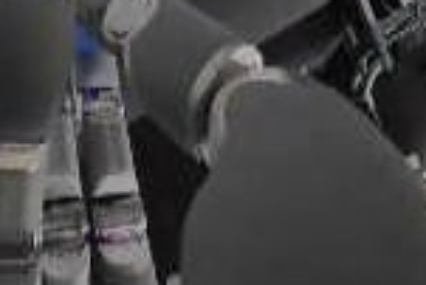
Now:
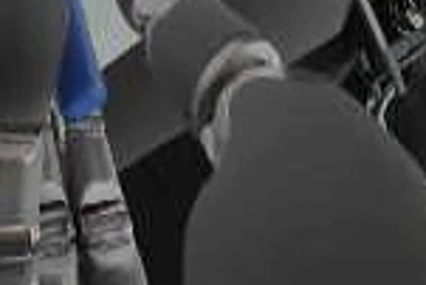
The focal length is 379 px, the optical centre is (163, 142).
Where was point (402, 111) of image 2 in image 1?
[388, 86]
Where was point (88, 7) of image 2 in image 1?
out of view
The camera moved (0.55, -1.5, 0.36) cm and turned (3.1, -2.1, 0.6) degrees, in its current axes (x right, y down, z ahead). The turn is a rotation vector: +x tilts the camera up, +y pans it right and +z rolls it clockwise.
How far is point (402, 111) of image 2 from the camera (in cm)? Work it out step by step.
Same point in image 1: (388, 86)
Lens distortion: too large to triangulate
Depth by eye ≈ 106.6 cm
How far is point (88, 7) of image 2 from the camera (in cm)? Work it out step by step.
Same point in image 1: out of view, so can't triangulate
Depth by eye ≈ 16.8 cm
